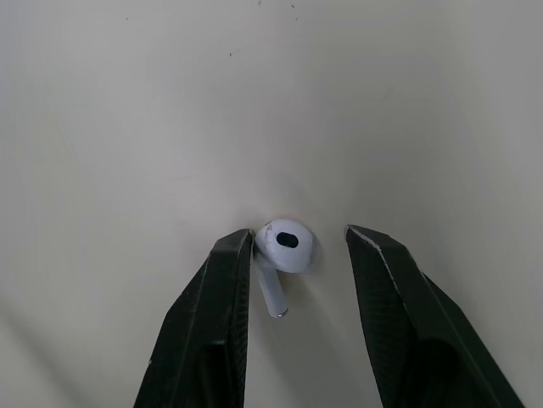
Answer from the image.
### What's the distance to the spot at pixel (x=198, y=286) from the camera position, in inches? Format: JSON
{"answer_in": 2.8}

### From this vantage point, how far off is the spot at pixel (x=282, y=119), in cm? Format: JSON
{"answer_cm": 10.4}

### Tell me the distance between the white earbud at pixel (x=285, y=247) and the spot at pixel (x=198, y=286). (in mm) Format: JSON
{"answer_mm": 38}

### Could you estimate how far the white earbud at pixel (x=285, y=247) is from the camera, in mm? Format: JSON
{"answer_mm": 104}

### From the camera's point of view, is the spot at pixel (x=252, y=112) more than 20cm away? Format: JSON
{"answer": false}

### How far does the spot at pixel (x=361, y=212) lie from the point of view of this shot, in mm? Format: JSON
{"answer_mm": 108}

